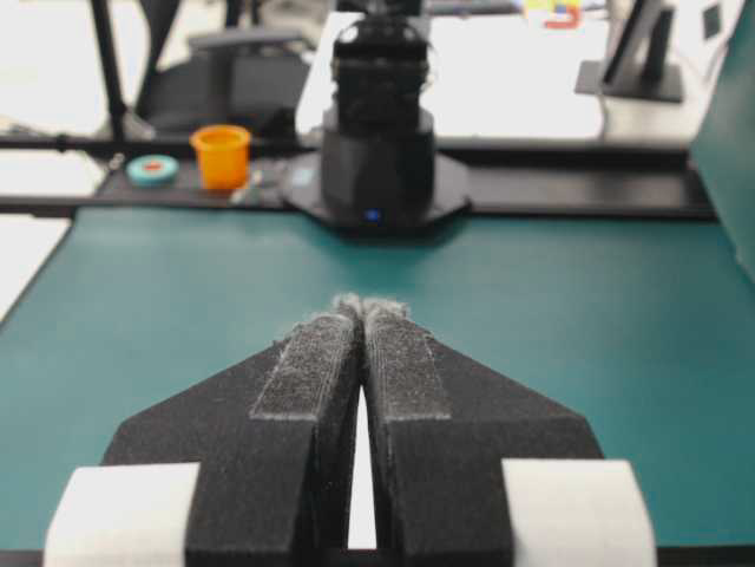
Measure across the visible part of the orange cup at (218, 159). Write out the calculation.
True span ~ 5.6 cm
Opposite edges: (196, 159), (249, 159)
Span in pixels = 249 - 196 = 53 px
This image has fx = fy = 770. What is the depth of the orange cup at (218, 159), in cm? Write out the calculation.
Distance = focal length * true span / span in pixels = 770 * 5.6 / 53 = 81.4 cm
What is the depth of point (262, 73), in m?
1.672
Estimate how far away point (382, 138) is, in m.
0.715
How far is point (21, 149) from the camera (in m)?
0.912
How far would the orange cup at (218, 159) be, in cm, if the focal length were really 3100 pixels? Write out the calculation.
Distance = focal length * true span / span in pixels = 3100 * 5.6 / 53 = 327.5 cm
